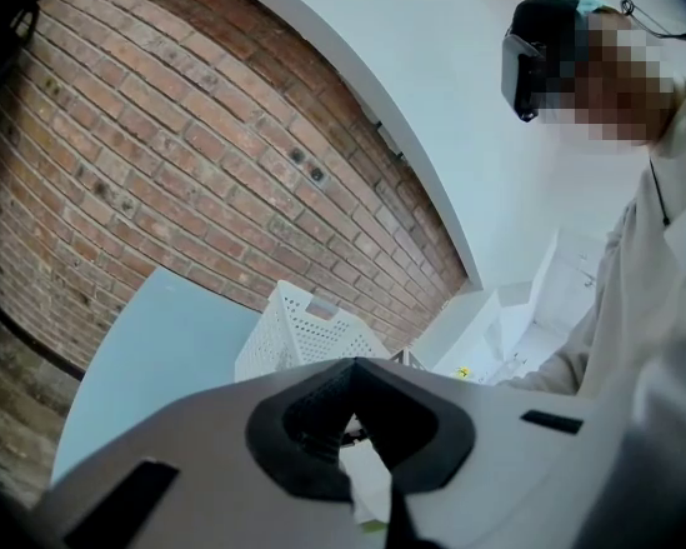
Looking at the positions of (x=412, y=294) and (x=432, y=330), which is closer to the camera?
(x=412, y=294)

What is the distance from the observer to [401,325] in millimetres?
960

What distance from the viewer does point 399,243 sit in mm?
695

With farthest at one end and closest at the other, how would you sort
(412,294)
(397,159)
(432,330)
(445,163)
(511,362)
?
(511,362), (432,330), (412,294), (397,159), (445,163)

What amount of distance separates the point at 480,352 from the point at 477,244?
2.396m

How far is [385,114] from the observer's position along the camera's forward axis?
379 millimetres

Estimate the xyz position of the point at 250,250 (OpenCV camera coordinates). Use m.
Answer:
(-0.253, -0.063, 0.487)

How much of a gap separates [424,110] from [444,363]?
48.84 inches

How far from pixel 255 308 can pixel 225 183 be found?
1.213ft

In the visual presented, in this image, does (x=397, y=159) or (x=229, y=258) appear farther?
(x=397, y=159)

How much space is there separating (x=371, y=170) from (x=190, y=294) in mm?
610

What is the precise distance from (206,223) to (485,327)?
1589 mm

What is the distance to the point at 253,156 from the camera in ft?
1.268

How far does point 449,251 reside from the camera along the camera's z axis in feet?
2.832

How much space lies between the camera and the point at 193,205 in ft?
1.234

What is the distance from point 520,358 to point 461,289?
5.854 m

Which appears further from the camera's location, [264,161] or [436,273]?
[436,273]

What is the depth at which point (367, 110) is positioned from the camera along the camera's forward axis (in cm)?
41.2

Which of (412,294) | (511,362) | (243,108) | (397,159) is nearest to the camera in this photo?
(243,108)

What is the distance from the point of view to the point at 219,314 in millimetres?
439

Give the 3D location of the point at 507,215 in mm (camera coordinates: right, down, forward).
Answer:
(840, -297, 741)

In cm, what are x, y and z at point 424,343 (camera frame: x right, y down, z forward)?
(50.1, 43.3, 108.0)

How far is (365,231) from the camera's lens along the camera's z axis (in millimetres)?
612
